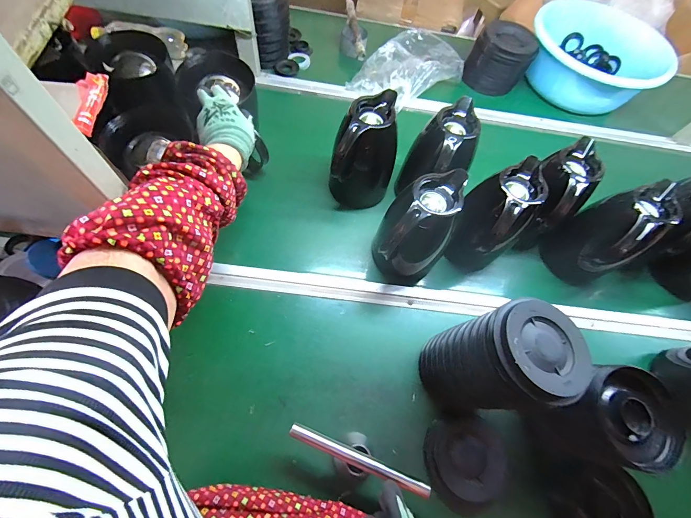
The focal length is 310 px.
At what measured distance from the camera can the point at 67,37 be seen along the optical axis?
540 millimetres

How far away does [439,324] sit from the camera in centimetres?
57.6

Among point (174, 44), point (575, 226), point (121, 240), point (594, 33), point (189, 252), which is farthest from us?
point (594, 33)

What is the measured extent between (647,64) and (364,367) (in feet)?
3.86

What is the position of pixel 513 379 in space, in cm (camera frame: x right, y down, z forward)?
(18.5, 13.3, 34.7)

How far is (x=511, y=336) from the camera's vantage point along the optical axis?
360mm

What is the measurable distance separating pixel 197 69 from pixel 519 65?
81.5 cm

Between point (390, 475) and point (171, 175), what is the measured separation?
47.0cm

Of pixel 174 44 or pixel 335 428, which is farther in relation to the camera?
pixel 174 44

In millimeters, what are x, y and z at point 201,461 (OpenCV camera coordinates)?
(-205, 289, 449)

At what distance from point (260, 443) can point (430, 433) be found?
264mm

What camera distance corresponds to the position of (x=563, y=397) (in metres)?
0.34

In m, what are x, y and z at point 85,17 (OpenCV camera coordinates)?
(-0.622, -0.579, 0.753)

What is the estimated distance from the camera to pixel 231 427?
47.8cm

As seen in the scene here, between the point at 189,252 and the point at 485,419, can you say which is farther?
the point at 485,419

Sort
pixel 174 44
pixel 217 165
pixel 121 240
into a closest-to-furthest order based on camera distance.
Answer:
1. pixel 121 240
2. pixel 217 165
3. pixel 174 44

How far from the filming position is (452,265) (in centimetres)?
67.2

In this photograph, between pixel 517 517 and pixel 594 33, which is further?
pixel 594 33

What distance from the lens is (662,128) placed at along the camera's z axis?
37.43 inches

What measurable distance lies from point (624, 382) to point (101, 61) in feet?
3.17

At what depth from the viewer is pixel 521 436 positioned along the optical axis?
0.51m

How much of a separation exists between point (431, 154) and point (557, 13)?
0.87 metres

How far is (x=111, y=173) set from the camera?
0.33 metres
